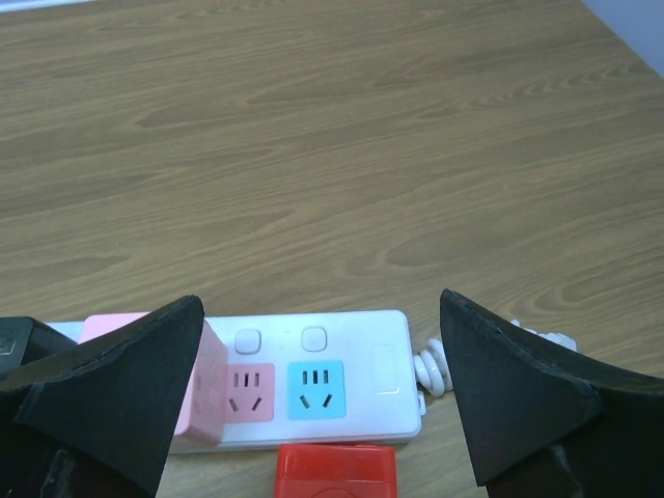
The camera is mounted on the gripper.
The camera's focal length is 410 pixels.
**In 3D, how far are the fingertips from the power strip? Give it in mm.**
115

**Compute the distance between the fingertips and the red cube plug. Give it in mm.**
99

